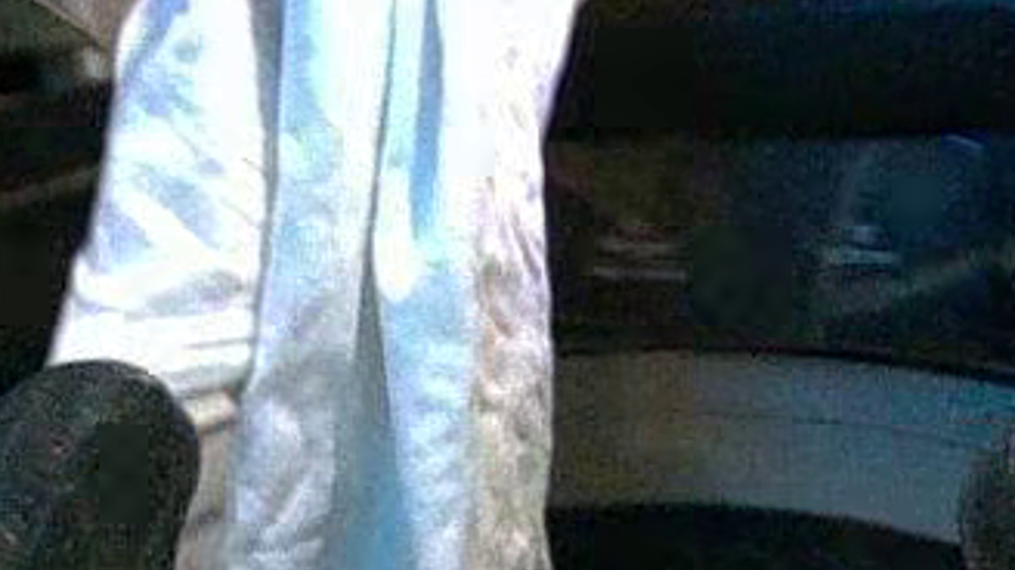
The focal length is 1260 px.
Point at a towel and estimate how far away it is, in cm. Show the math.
Location: (320, 202)
Opposite edges: (96, 206), (542, 213)
Apparent span = sqrt((542 - 96)**2 + (213 - 206)**2) = 446 px
True span ~ 12.1 cm
Depth = focal length * true span / apparent span = 1260 * 12.1 / 446 = 34.2 cm
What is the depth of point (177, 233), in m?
0.319
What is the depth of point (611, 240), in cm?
51.7
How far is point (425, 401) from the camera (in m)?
0.333
